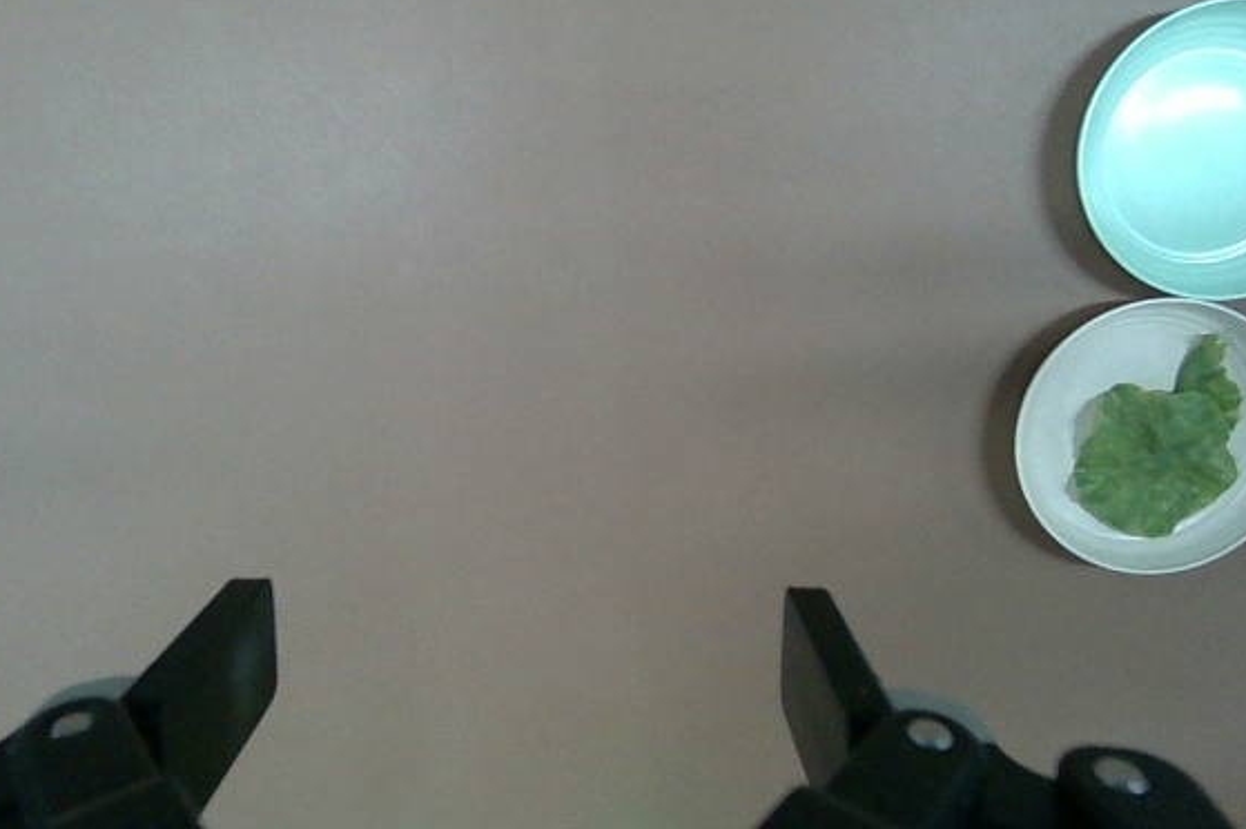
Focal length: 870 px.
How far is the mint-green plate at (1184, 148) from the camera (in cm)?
57.1
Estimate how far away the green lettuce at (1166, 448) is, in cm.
63.6
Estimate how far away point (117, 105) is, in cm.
60.0
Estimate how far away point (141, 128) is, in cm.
60.2
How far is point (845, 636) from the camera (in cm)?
12.9
